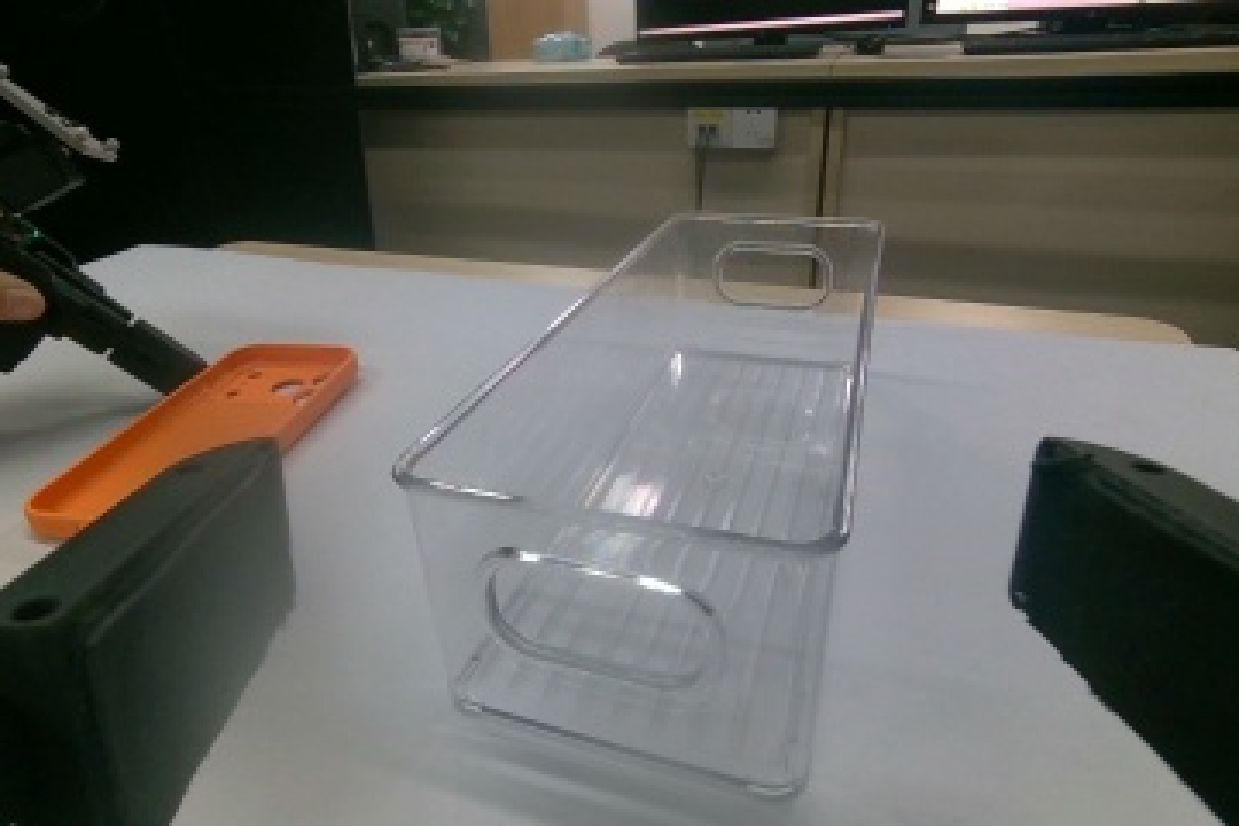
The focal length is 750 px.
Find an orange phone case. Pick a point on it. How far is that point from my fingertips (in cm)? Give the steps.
Where the fingertips would meet: at (639, 455), depth ≈ 11.2 cm
Orange phone case: at (259, 397), depth ≈ 37.3 cm
Forward = object depth - fingertip depth = 37.3 - 11.2 = 26.1 cm
Right of the fingertips ≈ -16.9 cm
Down from the fingertips ≈ -1.4 cm
Total distance = √(forward² + right² + down²) = √(26.1² + (-16.9)² + (-1.4)²) = 31.1 cm
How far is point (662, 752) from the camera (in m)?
0.181
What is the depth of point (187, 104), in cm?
141.8
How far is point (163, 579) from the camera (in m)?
0.064
